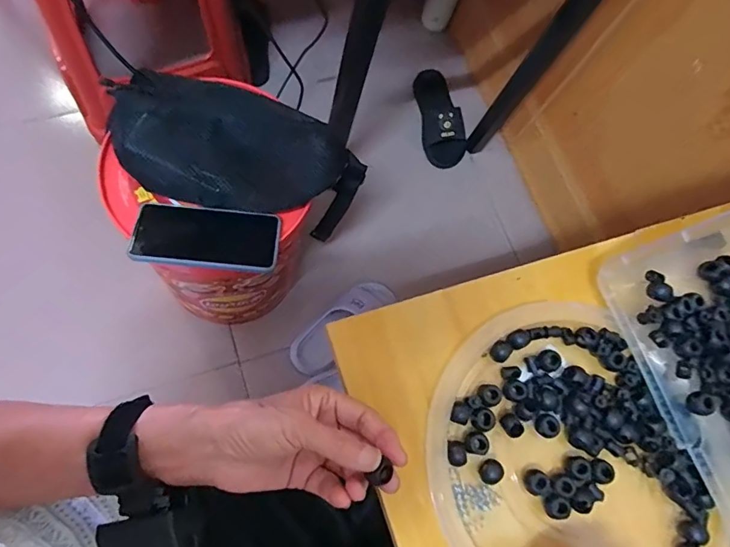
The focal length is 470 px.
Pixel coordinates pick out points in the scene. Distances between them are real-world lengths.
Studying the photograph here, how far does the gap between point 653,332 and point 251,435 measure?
12.79 inches

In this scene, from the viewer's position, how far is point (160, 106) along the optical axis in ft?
1.635

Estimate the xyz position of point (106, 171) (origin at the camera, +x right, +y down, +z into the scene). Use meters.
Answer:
(-0.313, -0.124, 0.534)

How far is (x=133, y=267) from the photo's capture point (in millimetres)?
1698

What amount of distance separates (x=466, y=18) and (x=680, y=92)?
22.01 inches

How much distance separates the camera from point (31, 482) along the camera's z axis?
0.877 feet

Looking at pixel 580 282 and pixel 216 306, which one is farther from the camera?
pixel 216 306

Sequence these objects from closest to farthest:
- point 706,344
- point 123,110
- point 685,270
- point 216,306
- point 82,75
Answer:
point 706,344, point 685,270, point 123,110, point 216,306, point 82,75

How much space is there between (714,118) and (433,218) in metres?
0.493

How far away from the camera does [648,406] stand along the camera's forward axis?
38.4 centimetres

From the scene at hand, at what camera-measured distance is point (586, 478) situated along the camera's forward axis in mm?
363

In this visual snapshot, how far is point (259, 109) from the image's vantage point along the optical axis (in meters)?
0.522

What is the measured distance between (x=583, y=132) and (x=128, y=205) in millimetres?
777

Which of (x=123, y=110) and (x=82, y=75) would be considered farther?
(x=82, y=75)

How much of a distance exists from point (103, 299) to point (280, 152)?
149.4 cm

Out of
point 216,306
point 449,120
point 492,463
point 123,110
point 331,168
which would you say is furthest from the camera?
point 449,120

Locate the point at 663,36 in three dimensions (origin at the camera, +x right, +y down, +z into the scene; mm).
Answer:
(411, -329, 693)

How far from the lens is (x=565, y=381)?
386 millimetres

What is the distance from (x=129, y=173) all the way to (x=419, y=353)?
0.399 metres

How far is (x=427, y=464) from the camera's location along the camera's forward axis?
35.0 cm

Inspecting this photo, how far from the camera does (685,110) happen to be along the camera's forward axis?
0.699 meters

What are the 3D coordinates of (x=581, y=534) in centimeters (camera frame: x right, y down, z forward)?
(15.7, 19.2, 36.1)

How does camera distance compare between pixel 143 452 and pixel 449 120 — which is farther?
pixel 449 120
